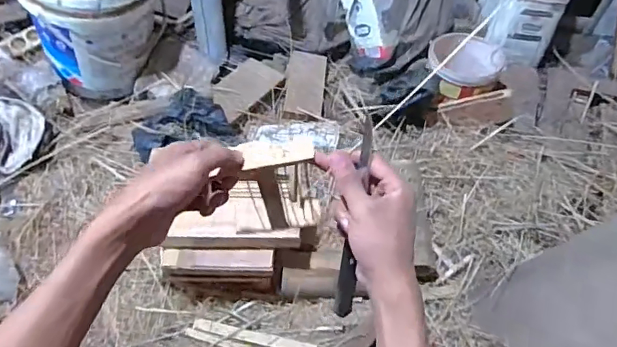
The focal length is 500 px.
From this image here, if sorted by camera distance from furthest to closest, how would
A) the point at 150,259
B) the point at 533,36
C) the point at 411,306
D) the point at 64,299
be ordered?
the point at 533,36 → the point at 150,259 → the point at 411,306 → the point at 64,299

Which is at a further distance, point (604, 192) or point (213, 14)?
point (213, 14)

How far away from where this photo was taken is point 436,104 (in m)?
1.188

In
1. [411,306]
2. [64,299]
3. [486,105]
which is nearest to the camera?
[64,299]

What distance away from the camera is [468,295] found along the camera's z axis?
0.970 meters

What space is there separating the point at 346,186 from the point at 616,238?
55.1 centimetres

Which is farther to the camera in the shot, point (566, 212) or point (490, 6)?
point (490, 6)

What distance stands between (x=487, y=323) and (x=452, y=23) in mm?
870

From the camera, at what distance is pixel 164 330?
93.0 centimetres

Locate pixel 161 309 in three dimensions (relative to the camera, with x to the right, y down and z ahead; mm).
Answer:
(-279, 258, 949)

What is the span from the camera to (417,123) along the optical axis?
118.8 centimetres

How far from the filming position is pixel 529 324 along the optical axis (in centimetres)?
84.6

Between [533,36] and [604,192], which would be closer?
[604,192]

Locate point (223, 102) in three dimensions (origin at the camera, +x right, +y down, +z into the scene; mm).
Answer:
(-205, -170, 1204)

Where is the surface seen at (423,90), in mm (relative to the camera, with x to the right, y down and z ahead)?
(263, -188, 1143)

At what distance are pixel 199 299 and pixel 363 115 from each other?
0.570 metres

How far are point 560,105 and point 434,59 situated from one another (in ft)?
1.137

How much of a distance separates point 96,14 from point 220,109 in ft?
1.081

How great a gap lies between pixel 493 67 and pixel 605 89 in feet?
0.989

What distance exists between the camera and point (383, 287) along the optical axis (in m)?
0.398

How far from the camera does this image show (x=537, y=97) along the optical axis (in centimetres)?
128.3

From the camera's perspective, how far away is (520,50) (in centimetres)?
135.7

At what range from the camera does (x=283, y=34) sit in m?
1.365
